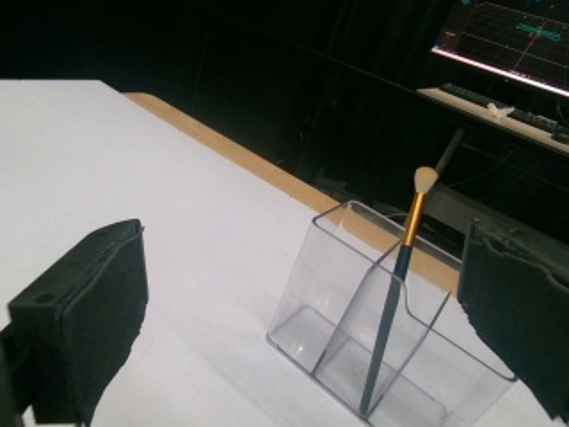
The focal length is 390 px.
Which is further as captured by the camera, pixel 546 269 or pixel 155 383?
pixel 155 383

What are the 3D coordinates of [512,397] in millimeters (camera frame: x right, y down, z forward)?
(179, 144, 309)

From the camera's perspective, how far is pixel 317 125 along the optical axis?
159.8cm

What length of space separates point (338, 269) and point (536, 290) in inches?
5.98

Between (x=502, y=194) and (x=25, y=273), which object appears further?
(x=502, y=194)

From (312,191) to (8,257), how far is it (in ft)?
1.28

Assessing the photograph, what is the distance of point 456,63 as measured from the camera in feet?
4.89

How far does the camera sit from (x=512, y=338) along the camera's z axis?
80 millimetres

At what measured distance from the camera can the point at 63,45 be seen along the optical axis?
1.17 m

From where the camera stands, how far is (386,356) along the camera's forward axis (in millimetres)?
221

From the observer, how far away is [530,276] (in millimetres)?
76

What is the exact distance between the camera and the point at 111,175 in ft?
1.30

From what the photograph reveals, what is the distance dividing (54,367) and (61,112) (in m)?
0.52

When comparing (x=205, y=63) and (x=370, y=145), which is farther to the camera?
(x=370, y=145)

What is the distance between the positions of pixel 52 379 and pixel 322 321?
196 mm

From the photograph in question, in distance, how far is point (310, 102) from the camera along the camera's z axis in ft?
5.43

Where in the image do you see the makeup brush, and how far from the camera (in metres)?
(399,283), 0.205 metres

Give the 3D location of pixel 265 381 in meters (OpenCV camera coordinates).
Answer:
(-0.012, 0.108, 0.247)
